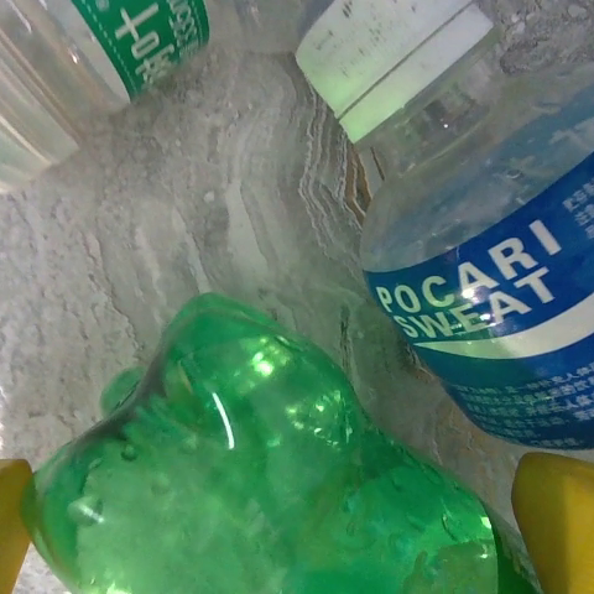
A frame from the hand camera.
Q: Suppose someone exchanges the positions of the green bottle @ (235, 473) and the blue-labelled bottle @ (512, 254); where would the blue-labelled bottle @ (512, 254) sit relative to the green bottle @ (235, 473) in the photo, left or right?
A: Left
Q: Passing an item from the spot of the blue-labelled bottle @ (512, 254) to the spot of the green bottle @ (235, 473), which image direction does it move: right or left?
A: Left
